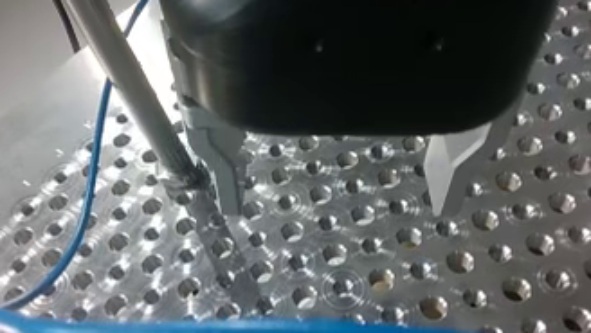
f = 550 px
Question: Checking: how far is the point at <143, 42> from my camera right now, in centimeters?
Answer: 30.2 cm.

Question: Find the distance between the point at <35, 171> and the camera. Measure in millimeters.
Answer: 258 mm.

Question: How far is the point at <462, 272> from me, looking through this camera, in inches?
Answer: 7.6 in.

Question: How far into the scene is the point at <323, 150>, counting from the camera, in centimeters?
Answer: 23.5 cm.

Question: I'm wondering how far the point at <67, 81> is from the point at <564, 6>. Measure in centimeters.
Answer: 25.1 cm.

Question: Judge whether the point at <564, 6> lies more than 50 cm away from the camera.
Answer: No.

